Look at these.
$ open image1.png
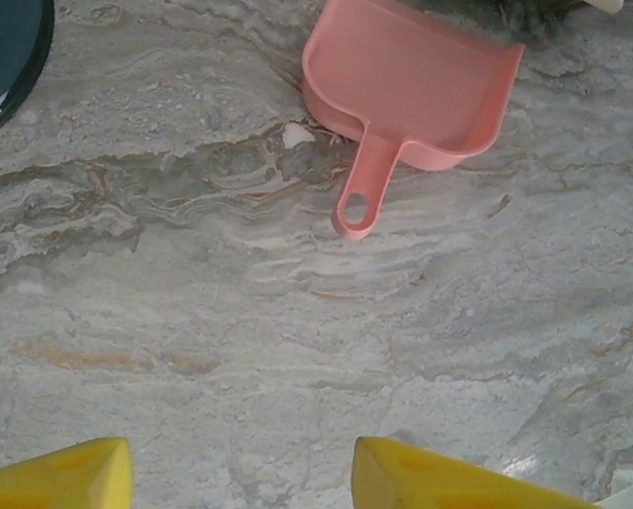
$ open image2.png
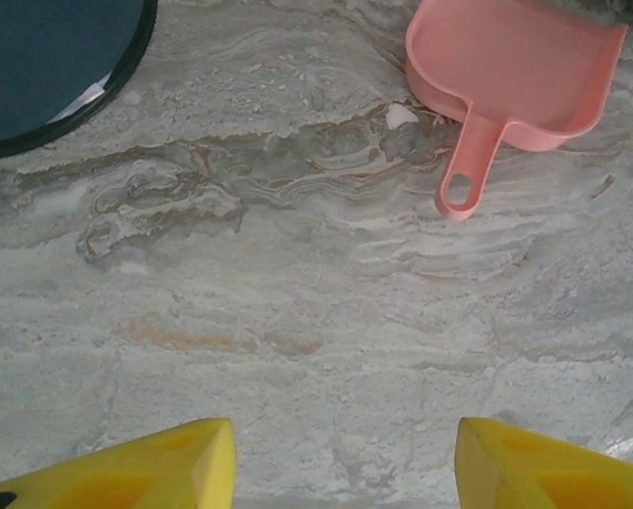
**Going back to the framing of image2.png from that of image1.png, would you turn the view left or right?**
left

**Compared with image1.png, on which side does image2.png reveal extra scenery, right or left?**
left

